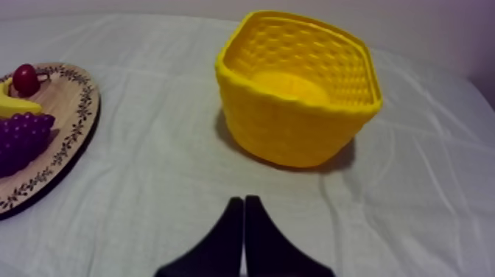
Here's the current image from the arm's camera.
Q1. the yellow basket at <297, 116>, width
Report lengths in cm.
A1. roughly 16.4 centimetres

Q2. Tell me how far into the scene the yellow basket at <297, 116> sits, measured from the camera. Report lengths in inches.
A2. roughly 10.5 inches

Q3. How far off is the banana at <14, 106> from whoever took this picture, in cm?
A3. roughly 29.2 centimetres

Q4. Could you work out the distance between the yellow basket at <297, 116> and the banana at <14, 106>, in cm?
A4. roughly 37.7 centimetres

